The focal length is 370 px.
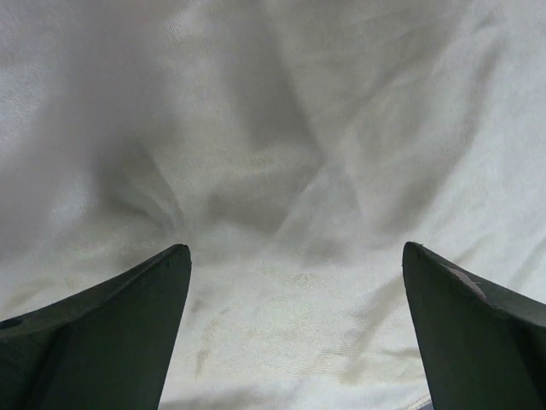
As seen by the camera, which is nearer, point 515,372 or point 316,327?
point 515,372

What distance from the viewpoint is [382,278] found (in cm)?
18.9

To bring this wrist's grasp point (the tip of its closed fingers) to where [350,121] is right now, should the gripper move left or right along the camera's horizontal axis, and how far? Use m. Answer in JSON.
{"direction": "right", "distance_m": 0.024}

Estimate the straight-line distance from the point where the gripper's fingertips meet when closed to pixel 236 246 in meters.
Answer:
0.031

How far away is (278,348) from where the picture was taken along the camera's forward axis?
0.642ft

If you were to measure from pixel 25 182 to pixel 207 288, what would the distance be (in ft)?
0.273

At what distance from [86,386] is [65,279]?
93mm

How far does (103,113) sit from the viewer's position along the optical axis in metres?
0.136

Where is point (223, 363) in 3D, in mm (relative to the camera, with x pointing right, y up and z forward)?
(-25, -82, 193)

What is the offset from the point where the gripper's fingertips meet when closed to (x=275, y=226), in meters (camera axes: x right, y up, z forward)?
(-0.007, 0.009, 0.017)

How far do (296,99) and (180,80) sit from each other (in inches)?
1.72

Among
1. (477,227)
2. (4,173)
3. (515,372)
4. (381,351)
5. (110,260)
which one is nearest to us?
(515,372)

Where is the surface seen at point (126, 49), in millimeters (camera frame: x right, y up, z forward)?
(-50, 53, 129)

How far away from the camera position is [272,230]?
16.6 cm

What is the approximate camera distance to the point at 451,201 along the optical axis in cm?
17.7

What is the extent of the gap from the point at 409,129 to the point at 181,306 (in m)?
0.119

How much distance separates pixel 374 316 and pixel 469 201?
3.12 inches

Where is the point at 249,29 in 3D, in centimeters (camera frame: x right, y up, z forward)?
(-0.8, 6.3, 13.2)

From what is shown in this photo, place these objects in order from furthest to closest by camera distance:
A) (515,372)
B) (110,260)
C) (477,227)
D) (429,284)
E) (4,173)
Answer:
(477,227)
(110,260)
(4,173)
(429,284)
(515,372)

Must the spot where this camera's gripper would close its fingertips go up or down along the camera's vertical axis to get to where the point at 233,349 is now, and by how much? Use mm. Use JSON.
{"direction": "down", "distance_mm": 55}

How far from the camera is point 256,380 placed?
20.2 centimetres

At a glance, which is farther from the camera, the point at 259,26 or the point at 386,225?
the point at 386,225

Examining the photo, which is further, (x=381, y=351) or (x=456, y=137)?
(x=381, y=351)

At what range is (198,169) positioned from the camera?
15.0 cm

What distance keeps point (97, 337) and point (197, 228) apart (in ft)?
0.260

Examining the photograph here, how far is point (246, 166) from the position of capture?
0.153 m

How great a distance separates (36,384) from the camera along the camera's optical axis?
0.213 feet
